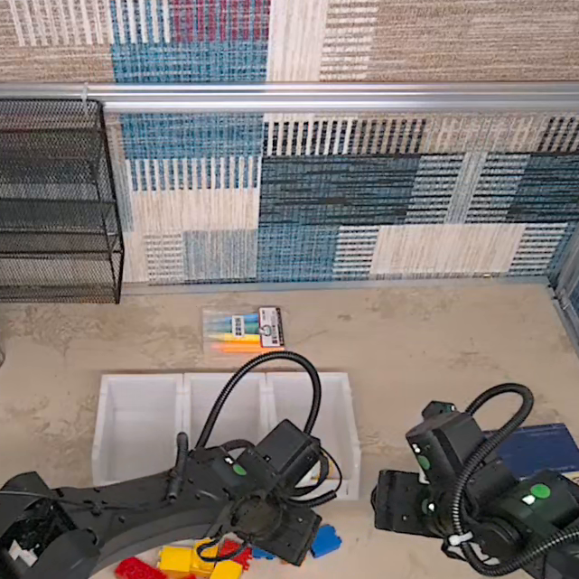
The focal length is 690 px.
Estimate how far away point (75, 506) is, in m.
0.524
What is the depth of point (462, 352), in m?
1.132
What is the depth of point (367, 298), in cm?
120.9
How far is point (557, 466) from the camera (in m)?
0.985
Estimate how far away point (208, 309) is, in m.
1.189
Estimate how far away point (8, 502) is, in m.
0.510
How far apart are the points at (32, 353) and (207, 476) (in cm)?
59.7
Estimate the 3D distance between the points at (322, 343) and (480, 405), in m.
0.438
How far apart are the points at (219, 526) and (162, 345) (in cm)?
54.2
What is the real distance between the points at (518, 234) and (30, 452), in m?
0.895
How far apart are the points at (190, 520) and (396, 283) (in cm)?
79.8
